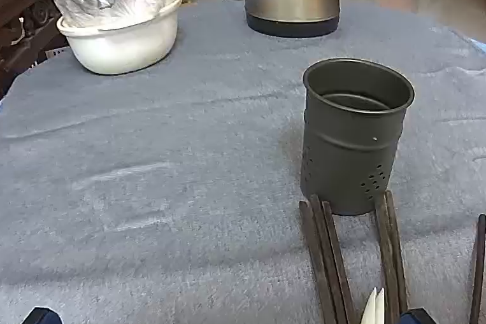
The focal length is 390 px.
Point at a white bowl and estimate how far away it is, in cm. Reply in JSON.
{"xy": [140, 45], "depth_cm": 51.0}
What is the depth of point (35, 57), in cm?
67.1
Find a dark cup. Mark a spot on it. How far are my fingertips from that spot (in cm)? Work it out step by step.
Where the fingertips would meet: pixel (225, 301), depth ~ 13.1 cm
Dark cup: pixel (356, 151), depth ~ 26.3 cm
Forward = object depth - fingertip depth = 26.3 - 13.1 = 13.2 cm
Right of the fingertips ~ 9.1 cm
Down from the fingertips ~ -6.8 cm
Straight-line distance = sqrt(forward**2 + right**2 + down**2) = sqrt(13.2**2 + 9.1**2 + (-6.8)**2) = 17.4 cm
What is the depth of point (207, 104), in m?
0.453
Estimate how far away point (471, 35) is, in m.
2.152
